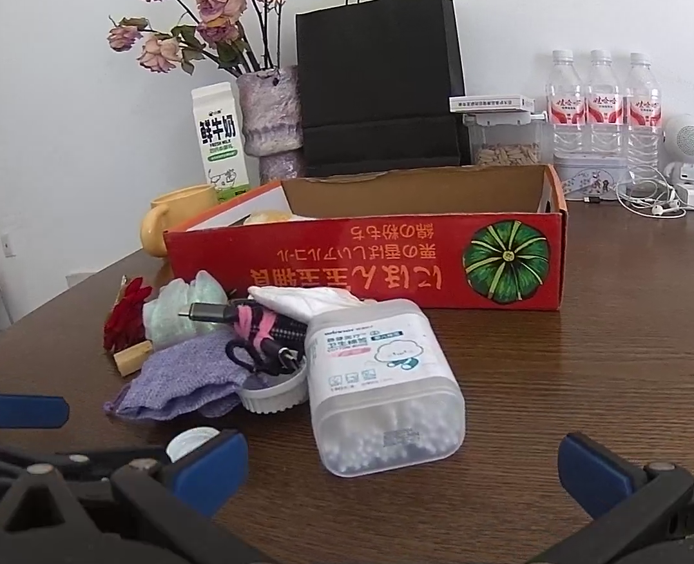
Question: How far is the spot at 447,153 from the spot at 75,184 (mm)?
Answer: They're about 1057 mm apart.

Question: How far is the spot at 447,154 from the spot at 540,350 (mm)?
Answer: They're about 479 mm apart.

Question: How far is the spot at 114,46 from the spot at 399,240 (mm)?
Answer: They're about 757 mm apart.

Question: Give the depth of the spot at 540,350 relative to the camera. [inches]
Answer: 10.6 in.

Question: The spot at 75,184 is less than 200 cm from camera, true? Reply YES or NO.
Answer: YES

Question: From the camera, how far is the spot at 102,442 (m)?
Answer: About 0.248 m from the camera.

